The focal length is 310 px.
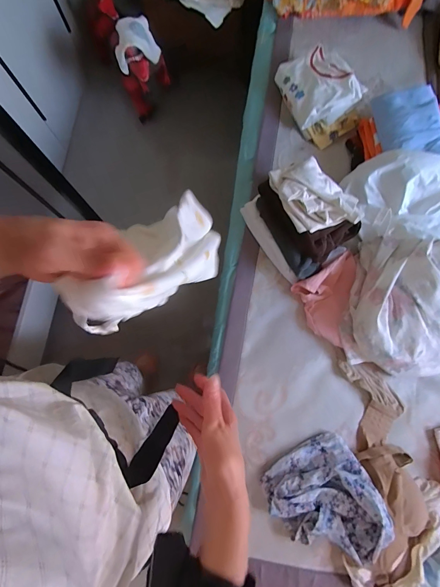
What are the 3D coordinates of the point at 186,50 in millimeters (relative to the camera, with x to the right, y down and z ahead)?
(-127, -936, 1184)

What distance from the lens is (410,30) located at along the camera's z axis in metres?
0.930

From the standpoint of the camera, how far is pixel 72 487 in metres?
0.270

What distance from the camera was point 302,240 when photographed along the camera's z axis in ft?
2.278

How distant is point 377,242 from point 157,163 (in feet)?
4.559

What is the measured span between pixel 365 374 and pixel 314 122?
2.236ft

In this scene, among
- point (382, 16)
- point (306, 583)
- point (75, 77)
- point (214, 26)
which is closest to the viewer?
point (306, 583)

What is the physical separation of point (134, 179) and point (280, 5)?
114.6 cm

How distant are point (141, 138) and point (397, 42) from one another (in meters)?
1.165

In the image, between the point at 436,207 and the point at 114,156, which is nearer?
the point at 436,207

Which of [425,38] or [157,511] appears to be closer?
[157,511]

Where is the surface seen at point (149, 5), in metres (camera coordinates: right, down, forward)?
(-0.244, -0.991, 1.058)

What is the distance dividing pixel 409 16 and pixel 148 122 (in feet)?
3.590

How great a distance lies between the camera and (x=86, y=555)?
0.804 feet

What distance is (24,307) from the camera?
1050 mm

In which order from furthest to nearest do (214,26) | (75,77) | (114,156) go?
(114,156), (75,77), (214,26)

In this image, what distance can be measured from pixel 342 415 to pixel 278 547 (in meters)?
0.325

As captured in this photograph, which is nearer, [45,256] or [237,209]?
[45,256]

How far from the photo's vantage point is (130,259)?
23.5 centimetres

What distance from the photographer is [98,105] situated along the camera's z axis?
1465mm

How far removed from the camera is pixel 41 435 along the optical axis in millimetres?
267

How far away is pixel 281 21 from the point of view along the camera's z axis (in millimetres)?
929

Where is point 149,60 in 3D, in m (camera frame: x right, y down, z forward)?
(-0.232, -0.769, 1.014)
